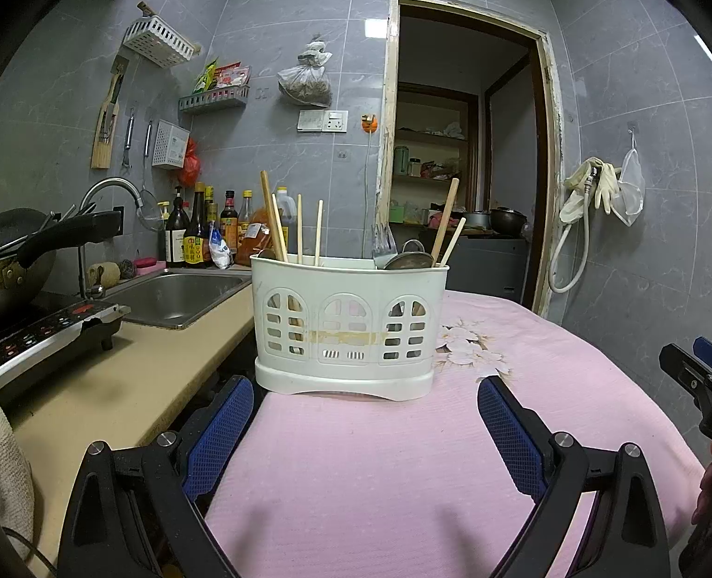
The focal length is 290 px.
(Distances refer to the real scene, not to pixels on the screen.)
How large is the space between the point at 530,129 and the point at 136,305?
195.3cm

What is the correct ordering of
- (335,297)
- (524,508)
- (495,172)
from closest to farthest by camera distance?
(524,508) → (335,297) → (495,172)

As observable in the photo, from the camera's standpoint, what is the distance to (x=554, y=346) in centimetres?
36.8

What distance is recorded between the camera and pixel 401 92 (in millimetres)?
1930

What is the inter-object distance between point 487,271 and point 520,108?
43.43 inches

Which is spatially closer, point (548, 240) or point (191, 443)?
point (191, 443)

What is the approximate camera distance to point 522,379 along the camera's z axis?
29.1 cm

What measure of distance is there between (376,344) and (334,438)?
0.089 meters

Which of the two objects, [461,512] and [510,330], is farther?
[510,330]

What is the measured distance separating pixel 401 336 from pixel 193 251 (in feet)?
2.449

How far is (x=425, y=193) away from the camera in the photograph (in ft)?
7.153

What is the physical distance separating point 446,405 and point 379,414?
67mm

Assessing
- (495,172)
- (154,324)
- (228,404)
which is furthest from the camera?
(495,172)

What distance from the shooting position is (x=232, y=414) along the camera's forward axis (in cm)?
8.9

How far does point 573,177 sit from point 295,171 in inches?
40.86

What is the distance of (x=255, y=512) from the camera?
0.120 metres

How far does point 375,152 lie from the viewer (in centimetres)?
89.9

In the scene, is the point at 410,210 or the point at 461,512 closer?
the point at 461,512

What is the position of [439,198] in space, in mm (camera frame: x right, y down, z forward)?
(678, -745, 2182)

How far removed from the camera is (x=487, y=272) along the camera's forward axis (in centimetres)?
136.1

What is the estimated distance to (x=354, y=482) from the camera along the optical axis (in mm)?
155

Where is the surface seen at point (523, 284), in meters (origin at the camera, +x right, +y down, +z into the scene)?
(0.924, -0.031, 1.390)

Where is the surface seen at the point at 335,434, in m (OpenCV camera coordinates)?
(-0.017, 0.114, 0.204)
